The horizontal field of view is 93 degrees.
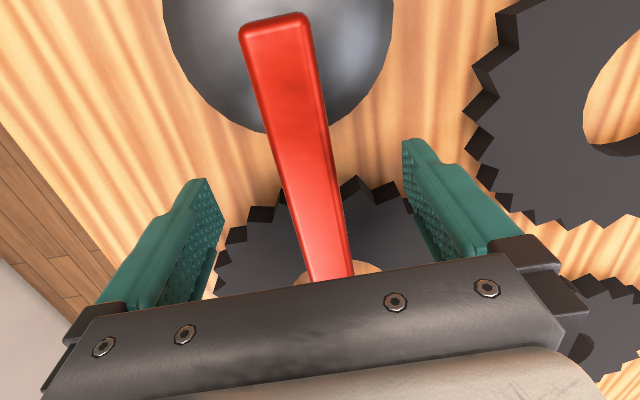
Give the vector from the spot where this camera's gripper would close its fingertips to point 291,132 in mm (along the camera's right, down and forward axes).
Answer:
(-4, -17, -40)

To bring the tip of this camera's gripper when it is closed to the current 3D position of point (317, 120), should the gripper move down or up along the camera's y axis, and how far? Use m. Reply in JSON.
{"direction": "up", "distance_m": 0.021}

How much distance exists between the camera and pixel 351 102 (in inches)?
5.31

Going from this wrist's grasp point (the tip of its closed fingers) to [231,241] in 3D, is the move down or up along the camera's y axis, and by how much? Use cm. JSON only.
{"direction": "down", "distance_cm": 3.6}

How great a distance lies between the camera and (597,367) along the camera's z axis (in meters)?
0.302

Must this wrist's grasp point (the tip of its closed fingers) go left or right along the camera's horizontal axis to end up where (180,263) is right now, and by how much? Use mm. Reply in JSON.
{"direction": "left", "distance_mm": 45}

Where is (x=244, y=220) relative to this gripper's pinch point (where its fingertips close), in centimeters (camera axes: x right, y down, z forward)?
(-4.5, 2.2, 5.6)

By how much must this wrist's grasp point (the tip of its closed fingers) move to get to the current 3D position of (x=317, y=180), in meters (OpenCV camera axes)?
(0.005, 0.000, -0.028)

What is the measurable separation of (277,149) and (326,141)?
0.019m

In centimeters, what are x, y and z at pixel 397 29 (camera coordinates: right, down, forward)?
(3.8, -8.3, 14.9)

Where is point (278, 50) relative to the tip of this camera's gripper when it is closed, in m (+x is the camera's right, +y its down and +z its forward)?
(-0.007, -0.040, -0.055)

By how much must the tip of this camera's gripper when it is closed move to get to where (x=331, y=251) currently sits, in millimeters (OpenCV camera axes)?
(12, 33, -7)

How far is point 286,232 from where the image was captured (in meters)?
0.193

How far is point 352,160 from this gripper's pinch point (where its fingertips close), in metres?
0.046

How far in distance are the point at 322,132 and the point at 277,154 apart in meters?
0.019

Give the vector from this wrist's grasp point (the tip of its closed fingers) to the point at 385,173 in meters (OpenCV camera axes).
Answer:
(0.048, -0.008, 0.040)

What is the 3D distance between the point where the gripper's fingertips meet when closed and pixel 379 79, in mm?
68

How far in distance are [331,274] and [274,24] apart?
4.43 inches

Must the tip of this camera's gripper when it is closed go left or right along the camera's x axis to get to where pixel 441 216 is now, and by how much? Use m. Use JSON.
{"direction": "right", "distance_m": 0.045}

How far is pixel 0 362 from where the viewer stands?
3.668 feet
